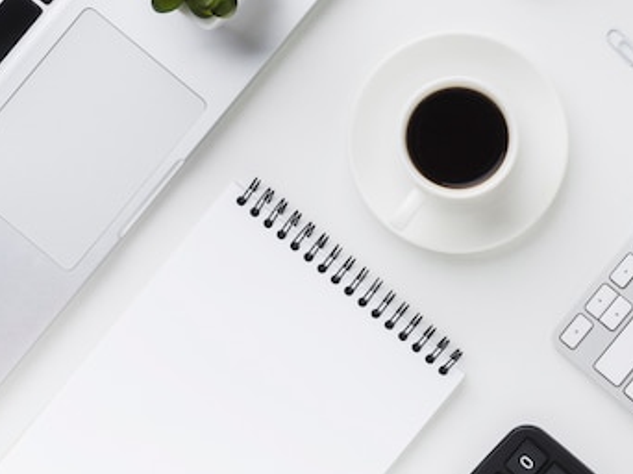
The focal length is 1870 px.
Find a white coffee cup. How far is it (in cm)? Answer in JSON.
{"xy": [454, 147], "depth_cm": 88.8}
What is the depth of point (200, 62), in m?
0.917
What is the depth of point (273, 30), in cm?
91.4
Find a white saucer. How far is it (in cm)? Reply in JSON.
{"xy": [517, 102], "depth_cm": 91.9}
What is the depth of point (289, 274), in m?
0.926
